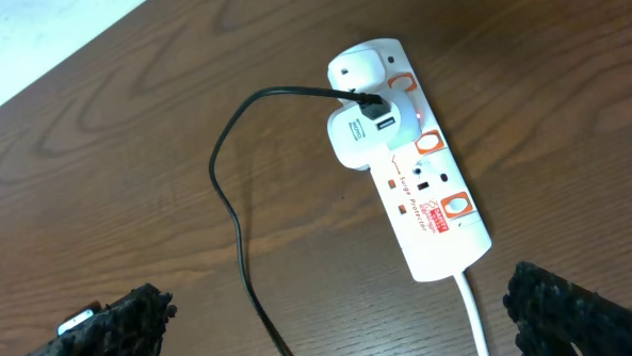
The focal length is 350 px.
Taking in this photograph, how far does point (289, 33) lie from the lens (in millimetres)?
359

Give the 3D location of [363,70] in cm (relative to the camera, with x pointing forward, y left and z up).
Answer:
(29.3, -4.1, 9.1)

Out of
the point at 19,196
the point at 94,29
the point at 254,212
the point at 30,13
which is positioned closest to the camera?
the point at 254,212

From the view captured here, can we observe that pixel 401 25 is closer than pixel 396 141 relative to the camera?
No

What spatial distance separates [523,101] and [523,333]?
0.252 metres

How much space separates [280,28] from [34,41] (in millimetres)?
339

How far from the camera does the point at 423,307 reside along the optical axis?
28.9cm

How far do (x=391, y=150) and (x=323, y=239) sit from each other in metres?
0.115

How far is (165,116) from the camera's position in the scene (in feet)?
1.357

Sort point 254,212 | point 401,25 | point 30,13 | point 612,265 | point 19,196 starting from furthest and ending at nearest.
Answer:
1. point 19,196
2. point 30,13
3. point 254,212
4. point 401,25
5. point 612,265

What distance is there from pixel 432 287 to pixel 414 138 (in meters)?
0.127

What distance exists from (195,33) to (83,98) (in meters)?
0.196

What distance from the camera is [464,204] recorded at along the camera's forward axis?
26.7 cm

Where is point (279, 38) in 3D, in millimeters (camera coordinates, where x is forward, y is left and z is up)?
(363, 38, 146)

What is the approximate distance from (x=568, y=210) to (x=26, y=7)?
0.595 meters

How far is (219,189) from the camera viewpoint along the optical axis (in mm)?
376

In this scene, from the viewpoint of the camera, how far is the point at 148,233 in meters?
0.410

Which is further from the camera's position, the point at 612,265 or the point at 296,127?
the point at 296,127

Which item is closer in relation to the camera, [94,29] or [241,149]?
[241,149]

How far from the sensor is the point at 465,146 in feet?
0.950

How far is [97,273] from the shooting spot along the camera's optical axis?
0.436 metres

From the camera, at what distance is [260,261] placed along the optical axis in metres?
0.352

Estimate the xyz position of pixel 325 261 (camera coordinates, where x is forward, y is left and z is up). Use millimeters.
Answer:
(325, -9, -79)
